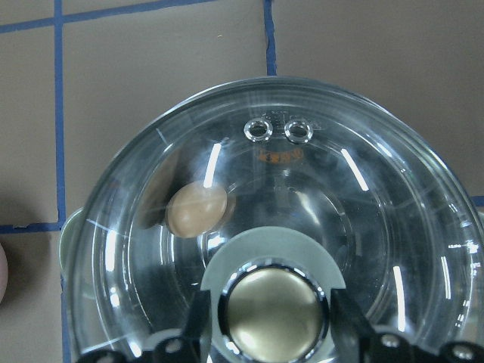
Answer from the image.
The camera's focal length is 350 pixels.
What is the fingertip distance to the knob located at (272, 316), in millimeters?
approximately 21 mm
